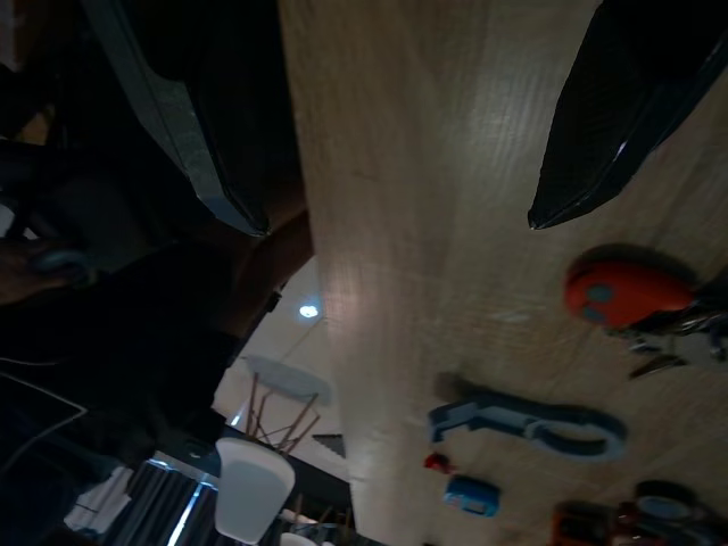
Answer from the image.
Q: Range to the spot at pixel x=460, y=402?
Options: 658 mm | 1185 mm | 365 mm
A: 365 mm
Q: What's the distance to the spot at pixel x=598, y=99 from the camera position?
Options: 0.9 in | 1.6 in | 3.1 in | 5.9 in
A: 3.1 in
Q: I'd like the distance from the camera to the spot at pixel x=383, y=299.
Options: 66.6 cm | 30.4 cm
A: 30.4 cm
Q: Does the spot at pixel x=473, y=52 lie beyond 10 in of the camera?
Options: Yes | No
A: No
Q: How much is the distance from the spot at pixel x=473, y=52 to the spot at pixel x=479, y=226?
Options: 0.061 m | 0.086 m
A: 0.086 m
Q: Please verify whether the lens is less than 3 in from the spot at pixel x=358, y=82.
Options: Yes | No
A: No
